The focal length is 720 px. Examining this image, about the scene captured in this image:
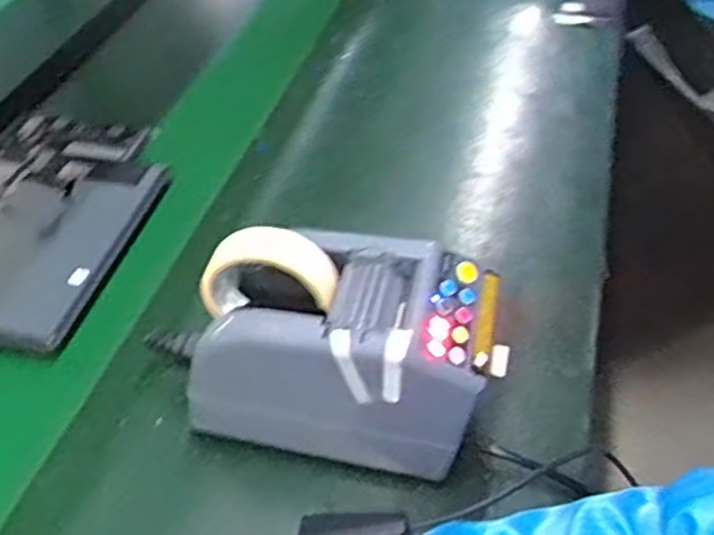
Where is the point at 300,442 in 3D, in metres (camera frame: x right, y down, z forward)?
(-0.041, 0.127, 0.527)

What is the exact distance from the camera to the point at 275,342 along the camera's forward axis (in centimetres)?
46.3

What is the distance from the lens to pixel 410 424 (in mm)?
482

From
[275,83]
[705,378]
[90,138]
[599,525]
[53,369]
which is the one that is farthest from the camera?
[705,378]

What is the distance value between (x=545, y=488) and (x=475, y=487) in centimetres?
5.2

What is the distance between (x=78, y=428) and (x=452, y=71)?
0.63 metres

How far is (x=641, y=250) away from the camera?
1.37m

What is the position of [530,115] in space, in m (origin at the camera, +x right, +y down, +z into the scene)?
(0.211, -0.184, 0.880)

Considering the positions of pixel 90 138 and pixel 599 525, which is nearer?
pixel 599 525

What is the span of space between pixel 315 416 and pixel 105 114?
3.553ft

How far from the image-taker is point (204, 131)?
1367 mm

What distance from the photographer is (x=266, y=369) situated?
0.48 meters

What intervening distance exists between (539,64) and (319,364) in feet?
2.04

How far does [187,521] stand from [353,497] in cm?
12.1

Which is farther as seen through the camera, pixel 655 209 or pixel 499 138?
pixel 655 209

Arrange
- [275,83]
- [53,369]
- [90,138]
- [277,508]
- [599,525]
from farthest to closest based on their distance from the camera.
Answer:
[275,83] → [90,138] → [53,369] → [277,508] → [599,525]

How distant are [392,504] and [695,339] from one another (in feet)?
3.44

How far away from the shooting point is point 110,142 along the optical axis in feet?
2.70

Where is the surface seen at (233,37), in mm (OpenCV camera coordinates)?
(-209, -389, 1226)

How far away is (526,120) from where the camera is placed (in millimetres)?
884

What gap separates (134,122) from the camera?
1.38 metres

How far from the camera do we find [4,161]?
31.39 inches

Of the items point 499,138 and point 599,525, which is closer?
point 599,525
